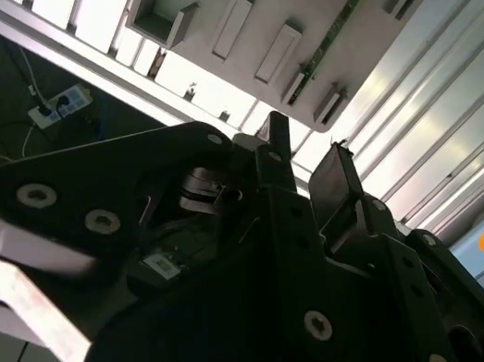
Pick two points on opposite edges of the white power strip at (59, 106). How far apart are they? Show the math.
Actual size ≈ 7.4 cm
Endpoints: (54, 96), (65, 116)
Size in pixels = √((65 − 54)² + (116 − 96)²) = 23 px
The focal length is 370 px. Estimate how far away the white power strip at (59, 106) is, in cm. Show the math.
Depth = focal length × actual size / size in pixels = 370 × 7.4 / 23 = 119.0 cm
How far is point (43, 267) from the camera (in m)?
0.064
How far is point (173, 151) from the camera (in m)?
0.096
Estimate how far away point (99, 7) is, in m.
0.321
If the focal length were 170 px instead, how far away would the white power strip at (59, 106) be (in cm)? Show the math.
Depth = focal length × actual size / size in pixels = 170 × 7.4 / 23 = 54.7 cm
